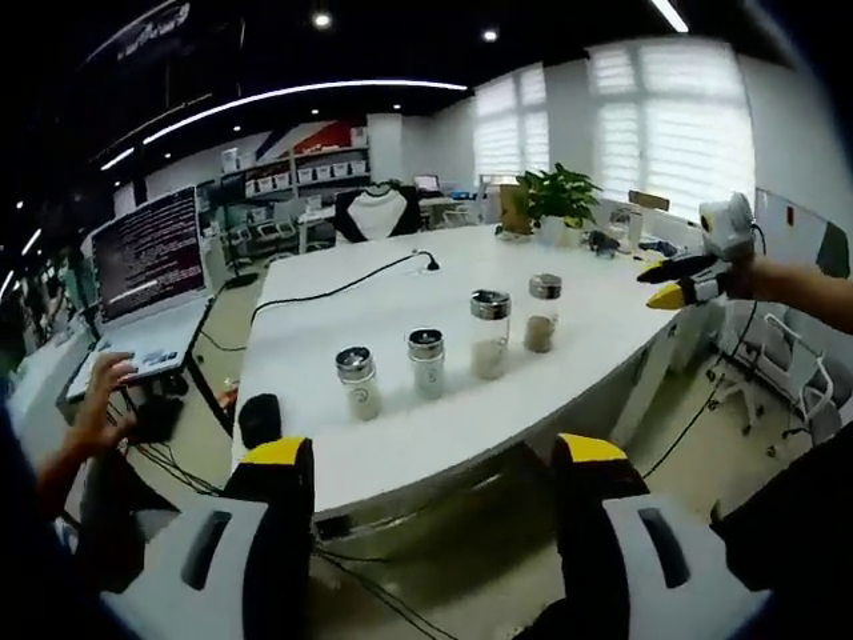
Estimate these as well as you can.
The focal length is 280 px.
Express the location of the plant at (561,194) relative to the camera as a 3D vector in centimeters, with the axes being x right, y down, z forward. [53.0, -51.9, 101.5]
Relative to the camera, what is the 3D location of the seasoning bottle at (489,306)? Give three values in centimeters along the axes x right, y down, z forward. [6.8, -1.4, 34.8]
